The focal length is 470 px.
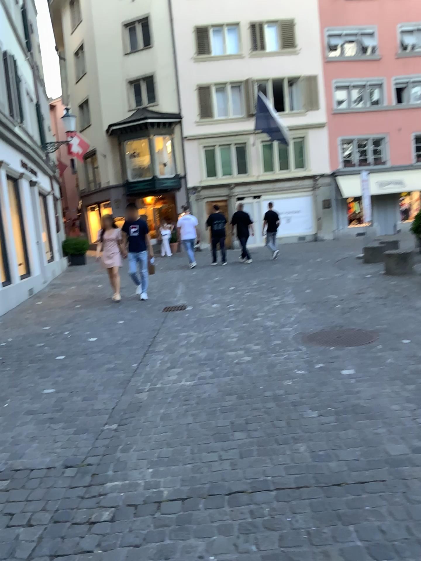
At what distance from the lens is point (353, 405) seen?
2965mm

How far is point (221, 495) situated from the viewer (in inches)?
84.4

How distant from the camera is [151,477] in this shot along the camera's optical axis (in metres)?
2.38

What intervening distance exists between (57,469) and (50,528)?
0.52 metres

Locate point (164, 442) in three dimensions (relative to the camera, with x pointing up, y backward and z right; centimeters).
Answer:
(-98, -274, -26)

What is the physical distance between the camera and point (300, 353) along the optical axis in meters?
4.22

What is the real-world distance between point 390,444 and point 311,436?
0.41m

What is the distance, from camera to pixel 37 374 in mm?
4270

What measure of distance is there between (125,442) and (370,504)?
1.45 metres

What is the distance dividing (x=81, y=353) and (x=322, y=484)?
130 inches

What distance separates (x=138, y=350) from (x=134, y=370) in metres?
0.63

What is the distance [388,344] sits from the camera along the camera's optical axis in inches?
166

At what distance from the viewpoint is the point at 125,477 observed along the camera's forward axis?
2.41 m

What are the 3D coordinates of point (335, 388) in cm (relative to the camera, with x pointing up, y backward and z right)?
(-80, -329, 88)

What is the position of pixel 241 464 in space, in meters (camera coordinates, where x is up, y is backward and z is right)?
(-0.97, -2.39, 0.16)

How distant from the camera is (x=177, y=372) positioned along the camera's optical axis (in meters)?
4.04

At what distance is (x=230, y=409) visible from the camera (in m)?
3.11
